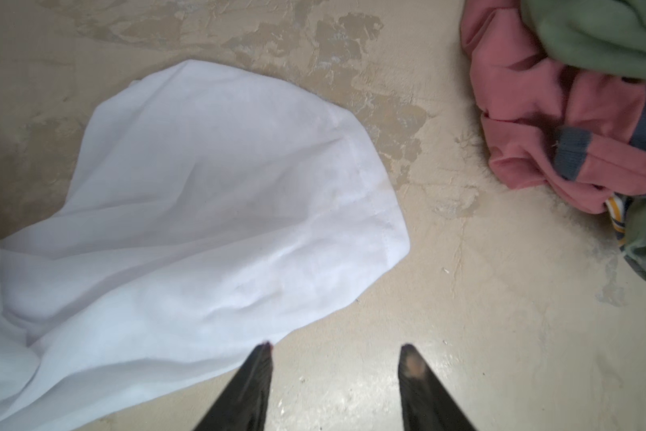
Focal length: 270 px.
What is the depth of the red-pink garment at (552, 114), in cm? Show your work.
Real span ≈ 17.6 cm
Edge pixels: (461, 31), (641, 194)
Apparent span = √((641 − 461)² + (194 − 31)²) = 243 px
Depth = focal length × real span ÷ apparent span = 270 × 17.6 ÷ 243 = 19.6 cm
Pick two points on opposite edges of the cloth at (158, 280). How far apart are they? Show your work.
Real span ≈ 18.0 cm
Edge pixels: (83, 137), (209, 377)
Apparent span = √((209 − 83)² + (377 − 137)²) = 271 px
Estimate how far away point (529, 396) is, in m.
0.225
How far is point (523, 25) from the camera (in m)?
0.222
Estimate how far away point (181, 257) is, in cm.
18.1
